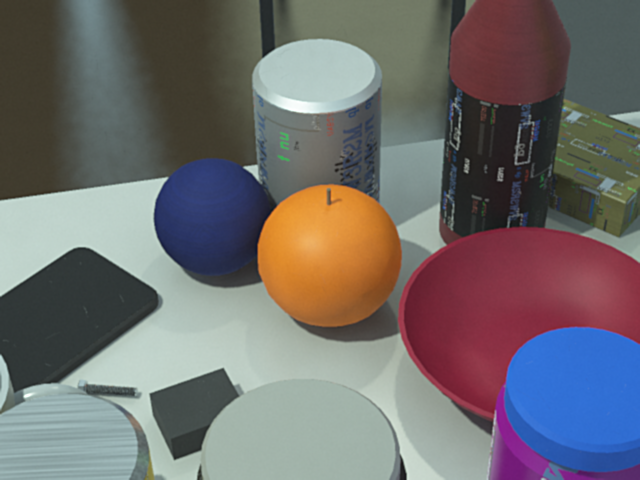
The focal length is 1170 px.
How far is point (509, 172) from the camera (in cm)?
65.8
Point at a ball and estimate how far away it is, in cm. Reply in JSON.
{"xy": [211, 216], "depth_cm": 65.3}
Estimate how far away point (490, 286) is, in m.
0.672
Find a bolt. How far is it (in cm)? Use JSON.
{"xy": [107, 389], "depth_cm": 62.5}
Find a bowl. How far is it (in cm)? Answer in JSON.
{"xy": [510, 304], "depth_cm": 67.0}
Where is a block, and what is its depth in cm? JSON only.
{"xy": [191, 410], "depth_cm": 59.8}
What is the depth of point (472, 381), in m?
0.627
